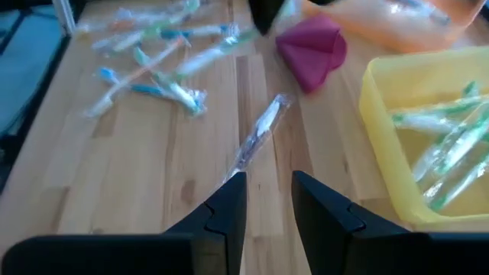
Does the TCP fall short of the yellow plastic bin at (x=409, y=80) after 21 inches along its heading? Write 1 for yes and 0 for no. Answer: 0
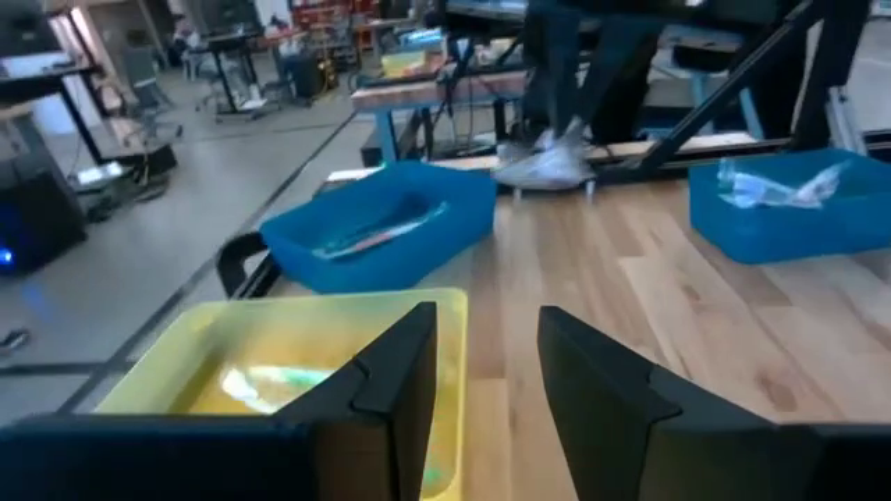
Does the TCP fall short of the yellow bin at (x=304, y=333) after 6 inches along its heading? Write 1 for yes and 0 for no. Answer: 1
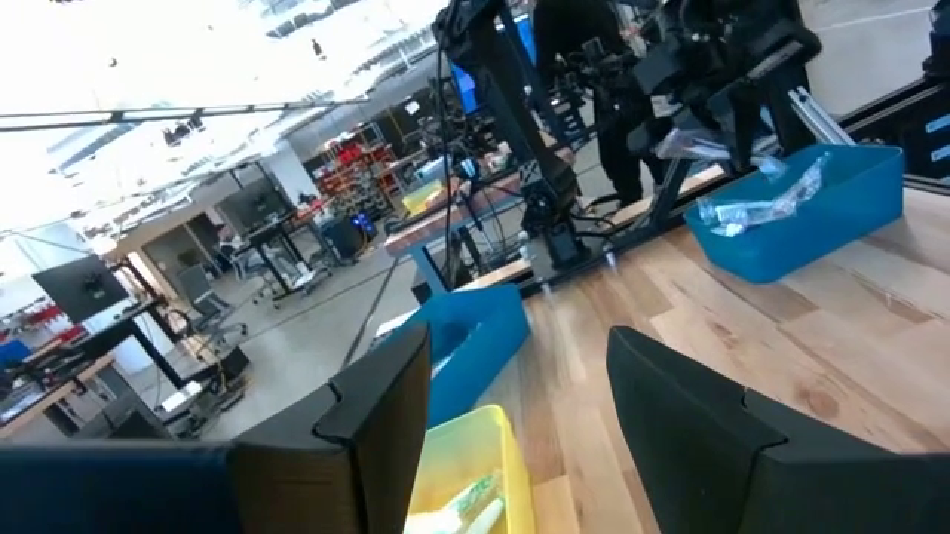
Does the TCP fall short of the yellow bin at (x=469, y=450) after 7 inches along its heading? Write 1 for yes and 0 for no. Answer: 1
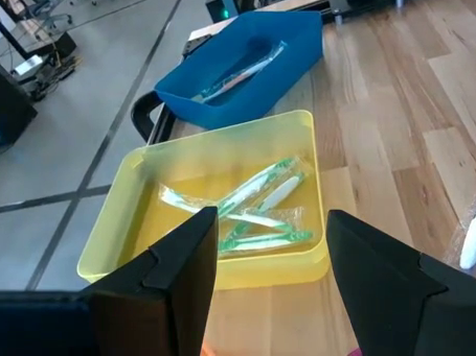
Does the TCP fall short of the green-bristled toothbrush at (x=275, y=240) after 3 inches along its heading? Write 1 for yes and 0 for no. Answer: 1
